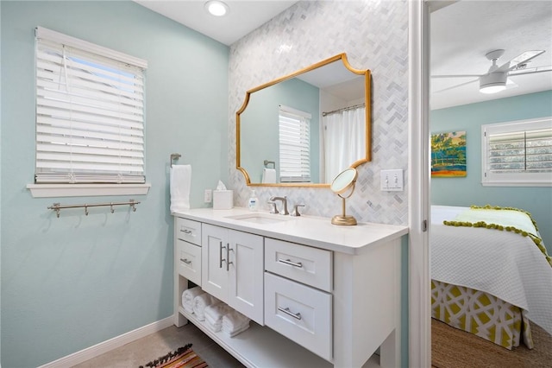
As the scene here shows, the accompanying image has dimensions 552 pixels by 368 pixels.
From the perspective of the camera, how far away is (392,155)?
1.39 metres

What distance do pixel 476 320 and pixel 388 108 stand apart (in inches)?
72.6

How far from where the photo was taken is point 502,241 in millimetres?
1926

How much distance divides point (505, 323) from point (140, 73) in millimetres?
3281

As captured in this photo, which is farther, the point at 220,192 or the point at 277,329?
the point at 220,192

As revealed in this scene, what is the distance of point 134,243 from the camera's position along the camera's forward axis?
1.86 metres

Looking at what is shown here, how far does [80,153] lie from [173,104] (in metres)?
0.77

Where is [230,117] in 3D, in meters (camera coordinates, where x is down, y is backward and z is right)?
(-0.65, -2.47, -0.45)

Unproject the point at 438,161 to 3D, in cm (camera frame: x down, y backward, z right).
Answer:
(-42, -474, 308)

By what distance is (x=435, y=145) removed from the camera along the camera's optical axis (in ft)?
15.7

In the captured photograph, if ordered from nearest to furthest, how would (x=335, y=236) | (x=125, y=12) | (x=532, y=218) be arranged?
(x=335, y=236)
(x=125, y=12)
(x=532, y=218)

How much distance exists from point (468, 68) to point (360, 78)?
2681 millimetres

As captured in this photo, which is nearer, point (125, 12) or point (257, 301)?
point (257, 301)

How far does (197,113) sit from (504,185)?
4.82 meters

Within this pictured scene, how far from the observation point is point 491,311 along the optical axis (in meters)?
1.90

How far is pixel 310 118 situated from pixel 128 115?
1339mm

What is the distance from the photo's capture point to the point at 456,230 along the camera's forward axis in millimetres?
2188

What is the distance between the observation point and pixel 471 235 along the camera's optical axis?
2.08m

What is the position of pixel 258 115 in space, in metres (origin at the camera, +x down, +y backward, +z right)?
(-0.60, -2.21, -0.16)

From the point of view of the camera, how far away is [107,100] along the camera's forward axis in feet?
5.72

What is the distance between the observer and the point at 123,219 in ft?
5.95

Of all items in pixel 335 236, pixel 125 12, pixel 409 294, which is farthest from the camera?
pixel 125 12

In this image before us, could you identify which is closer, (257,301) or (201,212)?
(257,301)
